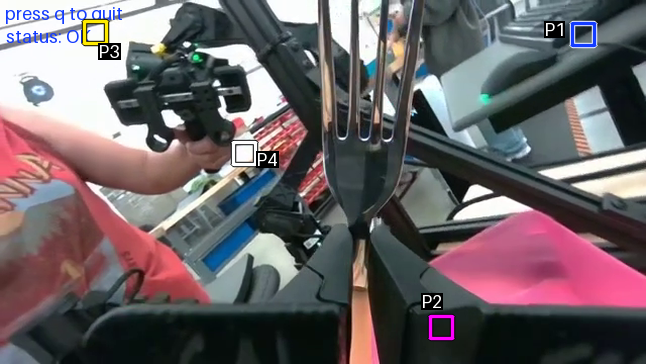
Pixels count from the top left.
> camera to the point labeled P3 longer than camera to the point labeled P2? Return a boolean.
True
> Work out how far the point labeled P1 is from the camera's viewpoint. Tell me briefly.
The camera is 0.53 m from the point labeled P1.
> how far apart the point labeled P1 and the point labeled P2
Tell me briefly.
I'd say 0.68 m.
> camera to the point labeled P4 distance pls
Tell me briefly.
Its depth is about 3.28 m.
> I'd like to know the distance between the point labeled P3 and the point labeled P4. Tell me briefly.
That's roughly 1.51 m.
